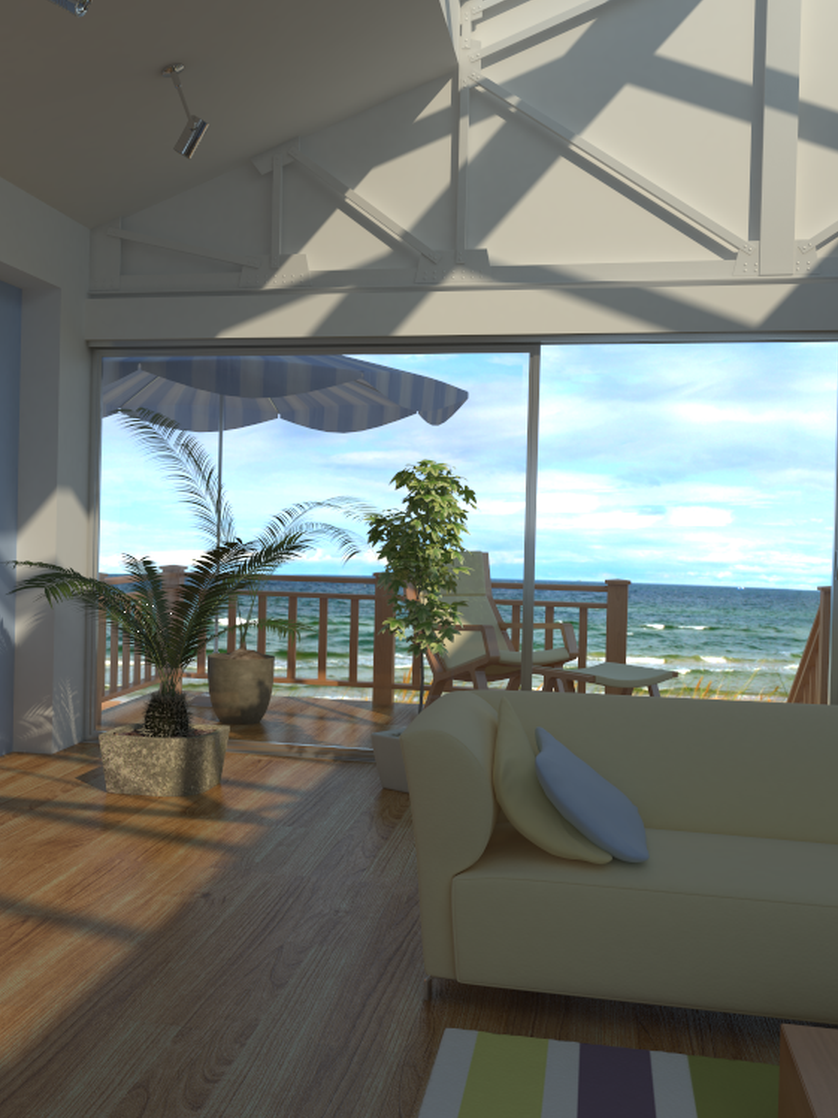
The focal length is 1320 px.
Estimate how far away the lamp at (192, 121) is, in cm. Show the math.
Endpoints: (176, 62), (191, 157)
True span ≈ 37.7 cm
Apparent span = √((191 − 176)² + (157 − 62)²) = 96 px
Depth = focal length × true span ÷ apparent span = 1320 × 37.7 ÷ 96 = 518.4 cm
